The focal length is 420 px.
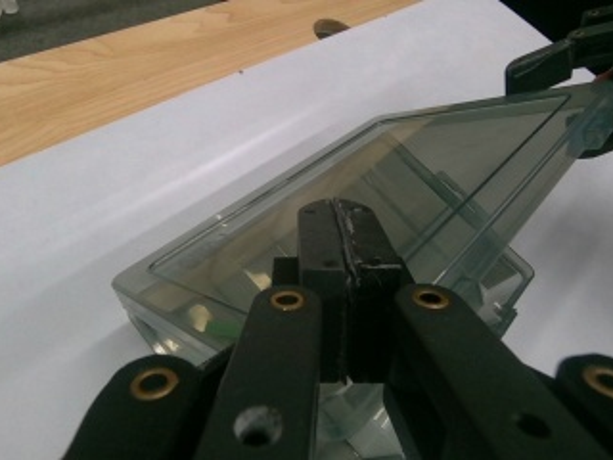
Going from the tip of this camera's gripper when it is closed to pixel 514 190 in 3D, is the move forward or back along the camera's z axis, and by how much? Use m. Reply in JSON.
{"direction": "forward", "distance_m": 0.053}

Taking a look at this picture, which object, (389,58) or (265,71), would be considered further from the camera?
(389,58)

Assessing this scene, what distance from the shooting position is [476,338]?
6.5 centimetres

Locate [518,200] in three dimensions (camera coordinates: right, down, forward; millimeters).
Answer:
(81, -11, 163)

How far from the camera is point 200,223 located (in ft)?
0.821

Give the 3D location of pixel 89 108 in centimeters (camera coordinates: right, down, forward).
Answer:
(-15.8, -8.8, 29.4)

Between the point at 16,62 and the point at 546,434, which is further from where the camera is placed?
the point at 16,62

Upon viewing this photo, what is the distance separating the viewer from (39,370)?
188 millimetres

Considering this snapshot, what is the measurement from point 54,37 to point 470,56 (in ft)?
4.090

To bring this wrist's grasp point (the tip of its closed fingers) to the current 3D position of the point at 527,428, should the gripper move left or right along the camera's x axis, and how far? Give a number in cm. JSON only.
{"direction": "right", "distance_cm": 2.2}

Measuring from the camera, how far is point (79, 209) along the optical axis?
0.233 metres

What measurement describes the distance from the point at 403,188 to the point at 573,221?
0.233 meters

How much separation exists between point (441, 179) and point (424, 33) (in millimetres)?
306

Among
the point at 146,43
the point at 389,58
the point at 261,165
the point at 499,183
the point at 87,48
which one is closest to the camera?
the point at 499,183

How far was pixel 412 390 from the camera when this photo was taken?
7.3cm

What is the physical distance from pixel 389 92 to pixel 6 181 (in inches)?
11.77

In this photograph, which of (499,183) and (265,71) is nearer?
(499,183)

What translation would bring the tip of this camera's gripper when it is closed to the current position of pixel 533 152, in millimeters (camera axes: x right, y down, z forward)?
(94, -41, 70)

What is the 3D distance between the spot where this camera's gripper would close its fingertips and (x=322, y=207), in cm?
1.6

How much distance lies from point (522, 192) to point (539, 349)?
6.47 inches

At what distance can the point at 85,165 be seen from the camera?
0.247 metres

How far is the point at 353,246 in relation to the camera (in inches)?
3.58

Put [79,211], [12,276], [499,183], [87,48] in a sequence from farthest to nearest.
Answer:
[87,48] > [79,211] > [12,276] > [499,183]

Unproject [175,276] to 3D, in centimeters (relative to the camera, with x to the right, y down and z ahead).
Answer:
(-6.5, 2.3, 20.2)

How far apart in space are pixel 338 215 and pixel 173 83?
0.903ft

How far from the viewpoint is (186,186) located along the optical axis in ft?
0.859

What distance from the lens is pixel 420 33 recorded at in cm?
43.6
